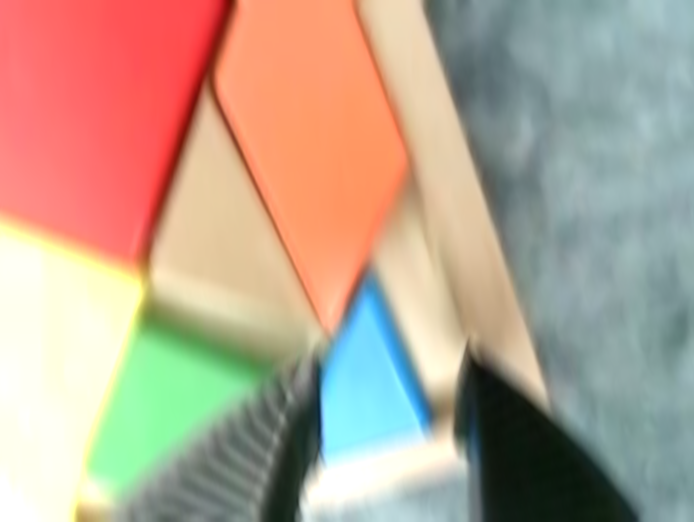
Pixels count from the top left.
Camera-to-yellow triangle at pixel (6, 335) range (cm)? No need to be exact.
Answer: Approx. 13 cm
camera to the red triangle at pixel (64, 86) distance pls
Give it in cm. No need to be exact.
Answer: Approx. 11 cm
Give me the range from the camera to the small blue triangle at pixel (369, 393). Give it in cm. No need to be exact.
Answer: Approx. 13 cm
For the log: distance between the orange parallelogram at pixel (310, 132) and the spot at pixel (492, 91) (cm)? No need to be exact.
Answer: Approx. 3 cm
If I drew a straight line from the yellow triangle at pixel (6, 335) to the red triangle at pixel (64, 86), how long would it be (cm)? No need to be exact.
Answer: Approx. 5 cm
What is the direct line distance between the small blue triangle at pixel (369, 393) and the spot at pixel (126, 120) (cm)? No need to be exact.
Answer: Approx. 7 cm
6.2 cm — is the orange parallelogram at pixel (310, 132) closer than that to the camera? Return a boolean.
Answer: False
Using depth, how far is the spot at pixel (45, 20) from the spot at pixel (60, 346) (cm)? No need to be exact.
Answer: Approx. 6 cm
